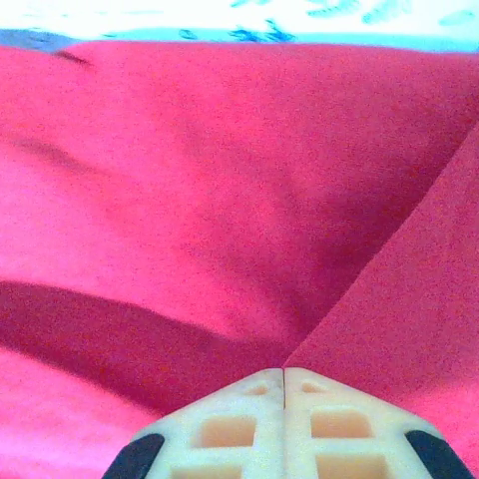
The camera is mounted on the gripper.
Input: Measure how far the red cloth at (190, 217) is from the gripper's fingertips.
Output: Roughly 2.2 in.
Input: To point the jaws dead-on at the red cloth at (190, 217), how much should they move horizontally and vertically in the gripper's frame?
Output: Left: 1.1 in, then up: 1.1 in.
